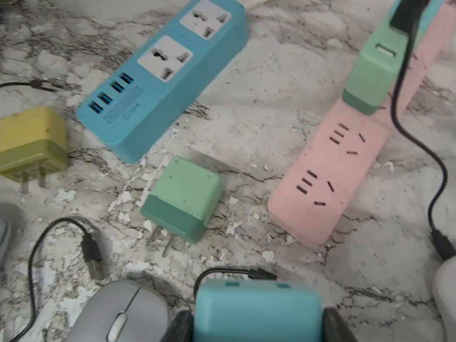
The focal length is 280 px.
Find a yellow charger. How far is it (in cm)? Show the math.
Pixel: (31, 153)
Edge pixels: (26, 110), (32, 178)
Span in pixels = √((32 - 26)² + (178 - 110)²) = 68 px
Real span ≈ 4.9 cm
Depth = focal length · real span / span in pixels = 280 · 4.9 / 68 = 20.2 cm
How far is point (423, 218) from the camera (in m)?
0.20
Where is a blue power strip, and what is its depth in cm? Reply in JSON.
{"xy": [136, 104], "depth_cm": 20.8}
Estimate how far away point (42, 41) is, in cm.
27.4
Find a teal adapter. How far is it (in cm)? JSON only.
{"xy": [370, 82], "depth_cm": 17.6}
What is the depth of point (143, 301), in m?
0.17
